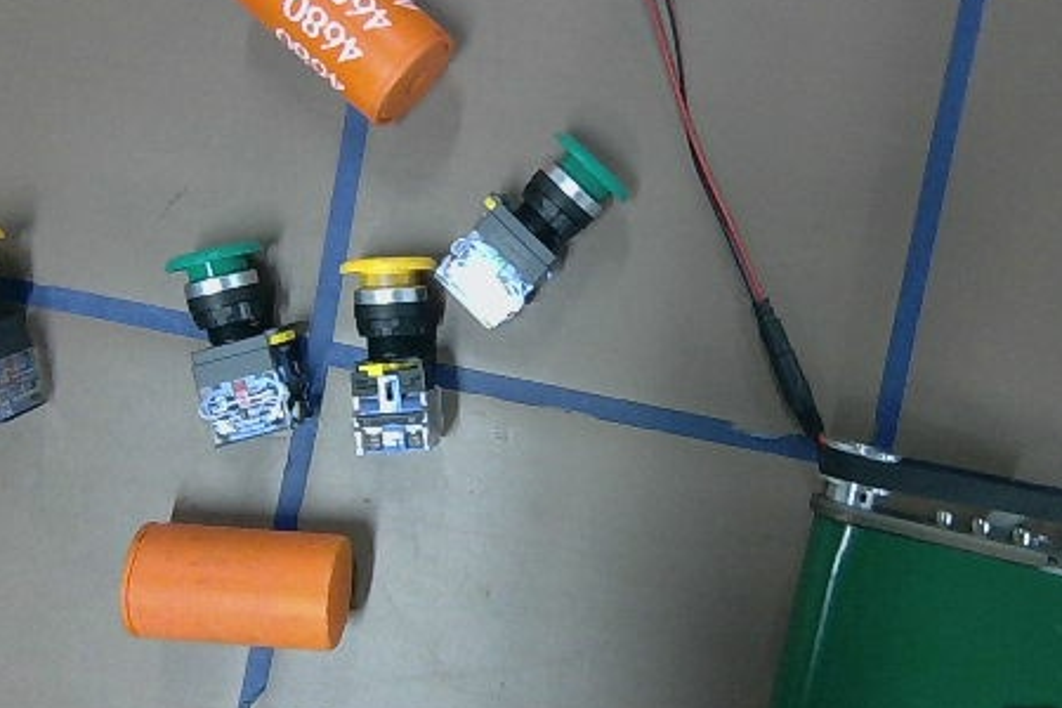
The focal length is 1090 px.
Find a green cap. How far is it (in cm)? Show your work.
Location: (579, 164)
Opposite edges: (555, 139), (614, 197)
Size in the image = sqrt((614 - 555)**2 + (197 - 139)**2) = 83 px
Real size ~ 3.2 cm
Distance = focal length * real size / size in the image = 1090 * 3.2 / 83 = 42.0 cm
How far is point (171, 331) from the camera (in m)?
0.461
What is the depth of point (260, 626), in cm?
42.1
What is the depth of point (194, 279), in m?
0.430
